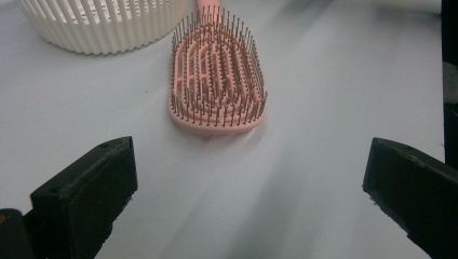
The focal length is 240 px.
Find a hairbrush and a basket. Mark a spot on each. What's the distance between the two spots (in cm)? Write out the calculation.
Hairbrush: pixel (217, 81), depth: about 18.2 cm
Basket: pixel (102, 25), depth: about 18.0 cm
Offset in the image plane: about 9.9 cm
Depth offset = 18.2 - 18.0 = 0.2 cm
Total distance = sqrt(offset in the image plane^2 + depth offset^2) = sqrt(9.9^2 + 0.2^2) = 9.9 cm
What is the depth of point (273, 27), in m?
0.27
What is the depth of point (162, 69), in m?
0.21
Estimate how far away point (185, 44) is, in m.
0.21
